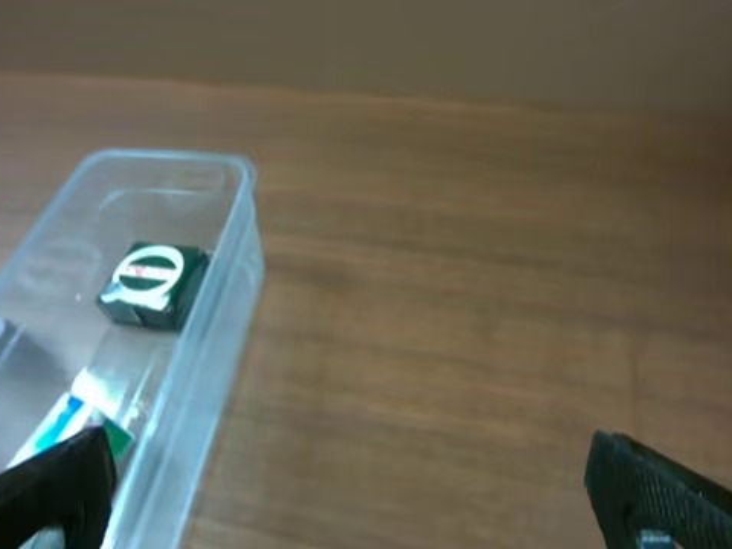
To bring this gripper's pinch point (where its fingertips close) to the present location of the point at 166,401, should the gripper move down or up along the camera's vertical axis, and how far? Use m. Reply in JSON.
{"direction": "down", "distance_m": 0.028}

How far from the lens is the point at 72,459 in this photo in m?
0.080

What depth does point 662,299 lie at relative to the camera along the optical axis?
15.18 inches

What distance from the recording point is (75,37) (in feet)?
1.949

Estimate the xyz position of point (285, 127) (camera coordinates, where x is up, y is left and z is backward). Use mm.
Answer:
(162, 88, -544)

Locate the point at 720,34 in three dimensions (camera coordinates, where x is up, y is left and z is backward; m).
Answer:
(0.229, -0.338, -0.468)

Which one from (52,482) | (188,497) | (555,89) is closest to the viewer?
(52,482)

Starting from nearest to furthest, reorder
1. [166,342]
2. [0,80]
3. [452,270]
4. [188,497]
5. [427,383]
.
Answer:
[188,497]
[427,383]
[166,342]
[452,270]
[0,80]

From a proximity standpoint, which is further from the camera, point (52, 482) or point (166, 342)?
point (166, 342)

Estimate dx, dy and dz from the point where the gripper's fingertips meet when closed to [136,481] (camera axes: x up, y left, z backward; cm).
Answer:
(-6.1, 10.5, -13.2)

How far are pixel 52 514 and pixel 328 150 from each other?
471 mm

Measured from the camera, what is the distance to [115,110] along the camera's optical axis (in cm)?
57.7

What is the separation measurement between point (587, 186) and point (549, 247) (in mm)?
92

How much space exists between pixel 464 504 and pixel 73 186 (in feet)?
1.105

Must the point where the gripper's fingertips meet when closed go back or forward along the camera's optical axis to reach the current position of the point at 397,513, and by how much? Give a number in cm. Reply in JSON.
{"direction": "forward", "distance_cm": 20.2}

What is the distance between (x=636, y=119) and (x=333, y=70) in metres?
0.339

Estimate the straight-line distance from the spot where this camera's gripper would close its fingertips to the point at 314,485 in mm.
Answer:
236

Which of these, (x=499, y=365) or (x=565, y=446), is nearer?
(x=565, y=446)

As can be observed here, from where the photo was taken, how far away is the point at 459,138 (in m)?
0.521

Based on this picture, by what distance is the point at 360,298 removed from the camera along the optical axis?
1.299ft

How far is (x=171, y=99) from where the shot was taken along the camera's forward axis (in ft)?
1.925

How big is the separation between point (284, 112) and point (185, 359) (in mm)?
378

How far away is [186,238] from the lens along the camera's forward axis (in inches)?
16.49

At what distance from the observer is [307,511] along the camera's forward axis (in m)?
0.299

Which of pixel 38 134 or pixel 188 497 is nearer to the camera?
pixel 188 497

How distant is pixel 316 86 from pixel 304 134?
0.094m

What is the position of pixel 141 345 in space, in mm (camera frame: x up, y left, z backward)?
(-54, 171, -374)
